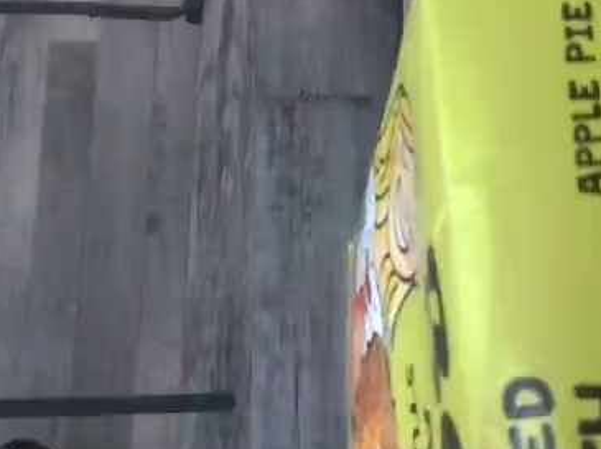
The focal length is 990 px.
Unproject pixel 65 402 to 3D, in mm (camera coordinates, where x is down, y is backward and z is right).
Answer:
(181, -1017, -240)

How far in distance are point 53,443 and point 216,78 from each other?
44.1cm

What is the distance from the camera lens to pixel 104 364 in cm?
103.1

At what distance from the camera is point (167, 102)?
113.5 centimetres

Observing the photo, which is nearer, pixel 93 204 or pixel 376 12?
pixel 93 204

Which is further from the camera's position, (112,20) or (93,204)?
(112,20)

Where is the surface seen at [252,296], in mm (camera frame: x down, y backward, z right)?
(77, -1056, -51)

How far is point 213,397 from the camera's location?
1.018 meters

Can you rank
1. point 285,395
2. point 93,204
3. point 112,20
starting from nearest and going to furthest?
point 285,395, point 93,204, point 112,20

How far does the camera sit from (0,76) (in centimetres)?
115.0

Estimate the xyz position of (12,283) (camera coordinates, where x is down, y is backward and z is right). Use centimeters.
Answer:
(6.3, -106.1, -30.5)

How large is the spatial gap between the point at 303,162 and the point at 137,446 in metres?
0.356

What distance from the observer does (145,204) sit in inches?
43.00

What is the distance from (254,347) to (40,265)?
9.71 inches

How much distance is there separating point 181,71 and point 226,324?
306mm

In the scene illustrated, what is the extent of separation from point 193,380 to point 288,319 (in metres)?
0.118

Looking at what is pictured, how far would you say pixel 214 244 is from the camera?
107.6 centimetres

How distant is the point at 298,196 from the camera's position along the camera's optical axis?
109.6cm

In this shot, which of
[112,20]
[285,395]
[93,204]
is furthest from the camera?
[112,20]

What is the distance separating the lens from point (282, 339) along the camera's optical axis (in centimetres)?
103.9

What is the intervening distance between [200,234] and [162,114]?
152 millimetres

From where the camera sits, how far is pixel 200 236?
3.542 feet
